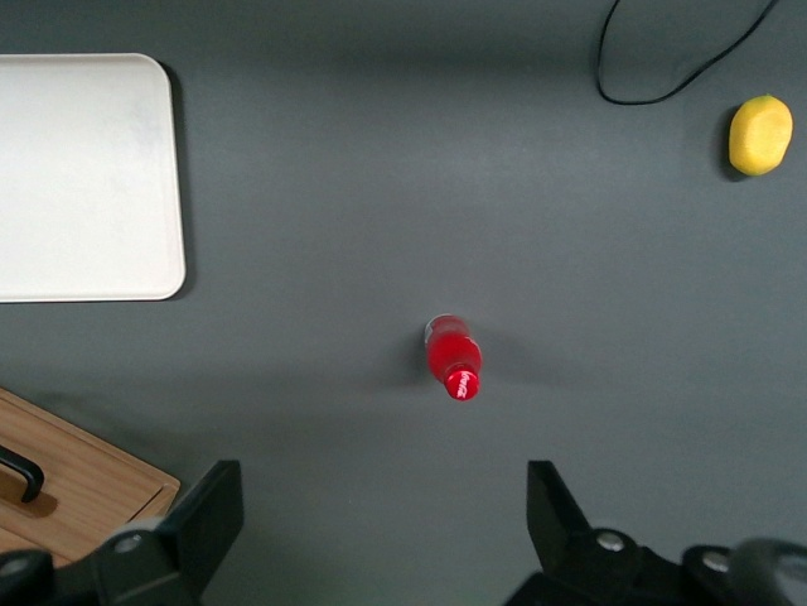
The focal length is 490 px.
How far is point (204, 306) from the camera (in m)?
0.57
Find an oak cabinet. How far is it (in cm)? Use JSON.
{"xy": [76, 486], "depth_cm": 52.0}
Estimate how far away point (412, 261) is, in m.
0.57
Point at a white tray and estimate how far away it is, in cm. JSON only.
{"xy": [82, 176], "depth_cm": 55.0}
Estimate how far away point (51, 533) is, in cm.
45.7
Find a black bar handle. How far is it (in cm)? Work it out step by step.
Location: (34, 476)
Edges: (12, 451), (37, 496)
Apparent span = √((37 - 12)² + (496 - 451)²) = 51 px
Physical span ≈ 5.2 cm
Distance from the camera = focal length × physical span / apparent span = 490 × 5.2 / 51 = 50.0 cm
